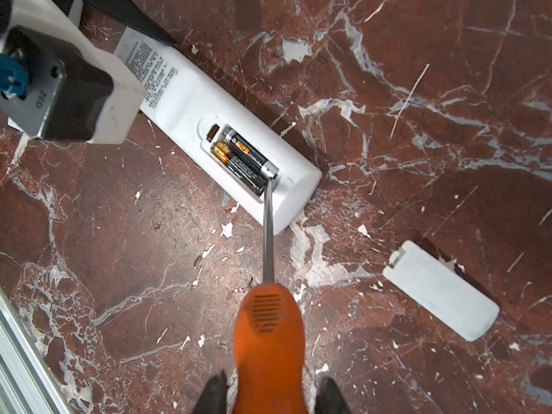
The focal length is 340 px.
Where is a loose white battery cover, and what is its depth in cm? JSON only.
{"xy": [440, 287], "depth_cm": 19.1}
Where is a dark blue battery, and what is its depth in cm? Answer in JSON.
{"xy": [251, 154], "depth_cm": 21.4}
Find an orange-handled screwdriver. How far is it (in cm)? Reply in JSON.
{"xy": [270, 342], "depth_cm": 8.6}
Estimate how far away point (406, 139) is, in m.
0.202
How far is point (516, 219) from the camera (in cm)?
18.4
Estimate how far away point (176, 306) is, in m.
0.261
